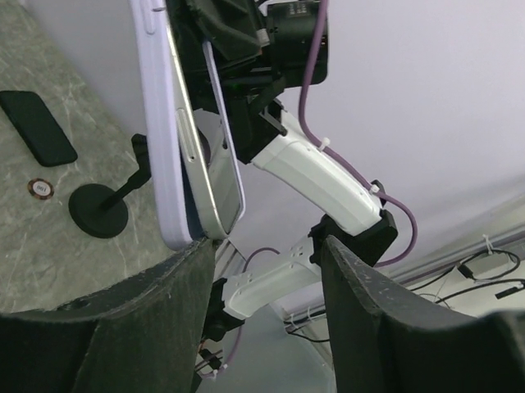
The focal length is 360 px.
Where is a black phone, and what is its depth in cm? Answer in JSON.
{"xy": [23, 106], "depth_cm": 62.5}
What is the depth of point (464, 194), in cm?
79.6
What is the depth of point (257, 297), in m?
0.568
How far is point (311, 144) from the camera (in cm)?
39.3
